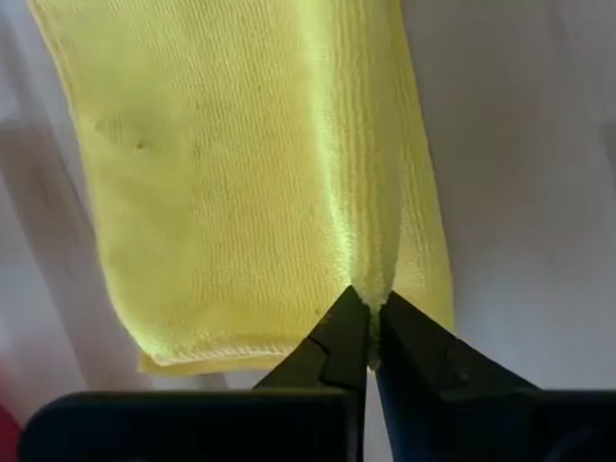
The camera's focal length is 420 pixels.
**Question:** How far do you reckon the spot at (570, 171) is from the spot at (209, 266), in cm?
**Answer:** Approx. 14.9 cm

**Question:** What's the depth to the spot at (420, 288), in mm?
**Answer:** Approx. 157 mm

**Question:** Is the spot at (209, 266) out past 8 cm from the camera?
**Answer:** Yes

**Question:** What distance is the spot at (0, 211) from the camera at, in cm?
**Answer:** Approx. 23.4 cm

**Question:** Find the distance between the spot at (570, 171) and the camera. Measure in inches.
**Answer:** Approx. 5.6 in

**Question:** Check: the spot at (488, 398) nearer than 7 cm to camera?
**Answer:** Yes

